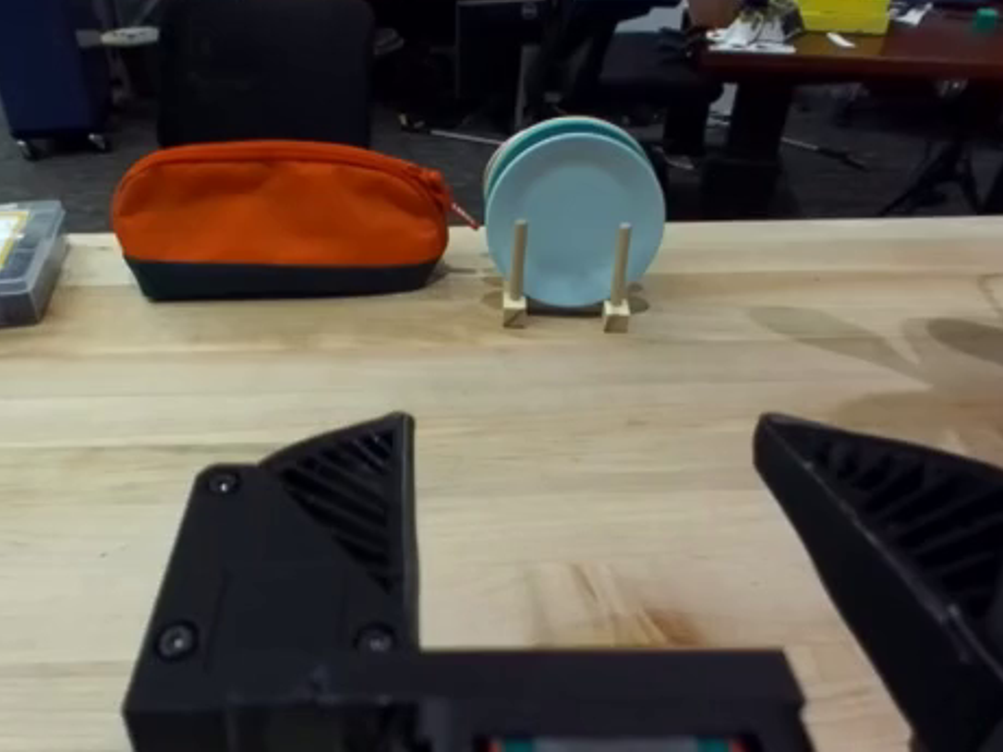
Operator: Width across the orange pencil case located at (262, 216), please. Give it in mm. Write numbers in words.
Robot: one hundred seven millimetres
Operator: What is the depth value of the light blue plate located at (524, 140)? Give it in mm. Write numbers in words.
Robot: five hundred nineteen millimetres
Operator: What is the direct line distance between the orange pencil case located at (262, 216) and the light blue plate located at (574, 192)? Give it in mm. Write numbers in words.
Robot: two hundred thirteen millimetres
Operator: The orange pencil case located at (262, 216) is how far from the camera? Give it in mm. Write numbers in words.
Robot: five hundred fifty-two millimetres
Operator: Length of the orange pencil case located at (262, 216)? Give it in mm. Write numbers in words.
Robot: two hundred thirty-five millimetres
